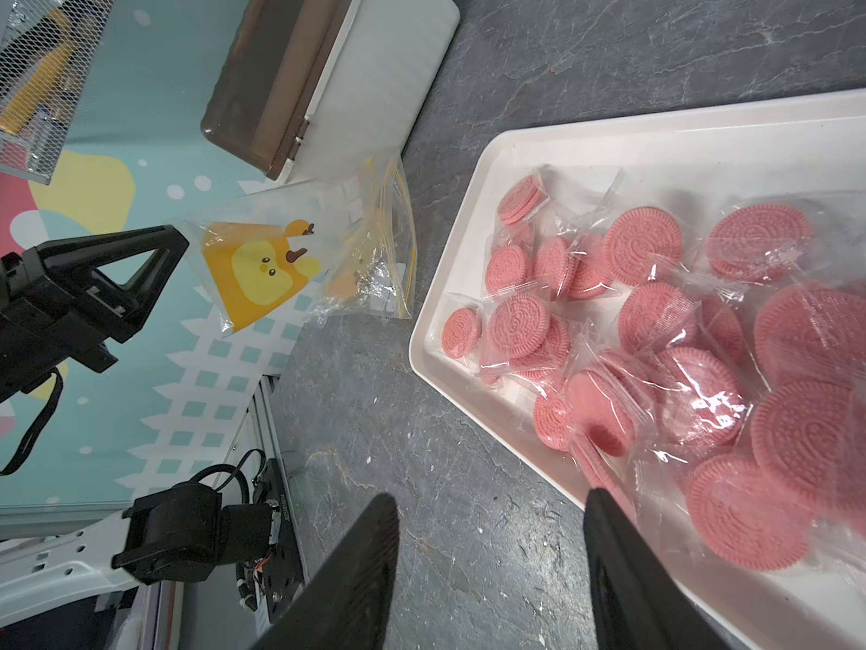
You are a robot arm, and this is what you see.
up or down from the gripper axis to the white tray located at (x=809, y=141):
Up
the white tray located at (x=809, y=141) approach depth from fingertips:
147 mm
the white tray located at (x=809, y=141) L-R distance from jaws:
Right: 169 mm
